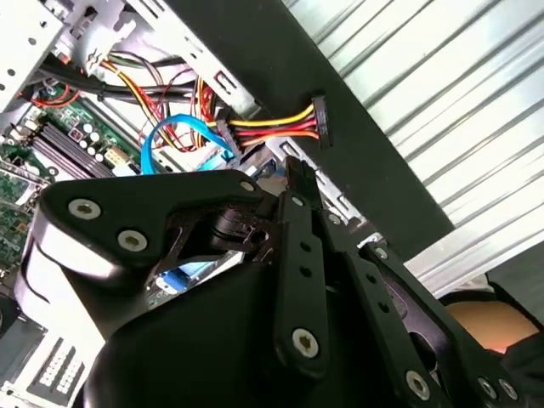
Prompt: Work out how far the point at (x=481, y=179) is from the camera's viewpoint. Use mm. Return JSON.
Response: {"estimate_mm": 380}

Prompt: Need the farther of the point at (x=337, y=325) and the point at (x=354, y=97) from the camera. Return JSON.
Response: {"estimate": "point at (x=354, y=97)"}

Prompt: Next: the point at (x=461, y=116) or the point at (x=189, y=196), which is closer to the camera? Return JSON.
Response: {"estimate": "point at (x=189, y=196)"}

